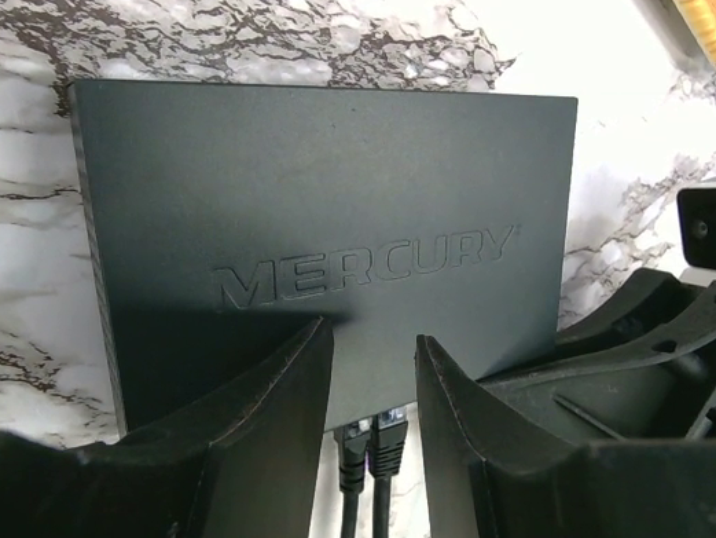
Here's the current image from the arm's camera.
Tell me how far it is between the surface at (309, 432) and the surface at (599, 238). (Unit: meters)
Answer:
~0.213 meters
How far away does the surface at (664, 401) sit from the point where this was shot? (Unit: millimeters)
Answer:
~204 millimeters
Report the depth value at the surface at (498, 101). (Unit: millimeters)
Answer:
~170 millimeters
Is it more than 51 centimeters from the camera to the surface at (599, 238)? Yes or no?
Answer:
no
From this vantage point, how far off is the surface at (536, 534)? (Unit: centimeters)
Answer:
~4.2 centimeters
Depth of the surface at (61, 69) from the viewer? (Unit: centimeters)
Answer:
~13.0 centimeters
